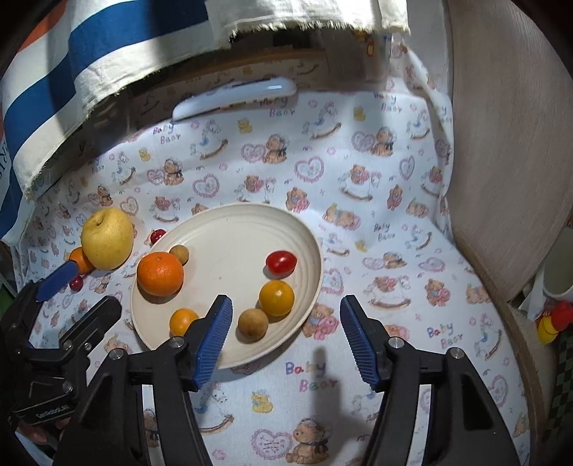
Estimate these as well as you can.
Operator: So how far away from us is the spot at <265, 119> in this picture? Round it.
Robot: about 0.21 m
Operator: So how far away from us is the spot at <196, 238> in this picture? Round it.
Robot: about 0.25 m
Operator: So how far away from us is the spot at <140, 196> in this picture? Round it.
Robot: about 0.26 m
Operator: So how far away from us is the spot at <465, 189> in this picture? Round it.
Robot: about 0.20 m
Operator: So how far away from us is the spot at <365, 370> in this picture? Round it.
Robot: about 0.07 m
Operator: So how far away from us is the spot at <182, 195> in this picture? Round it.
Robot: about 0.26 m
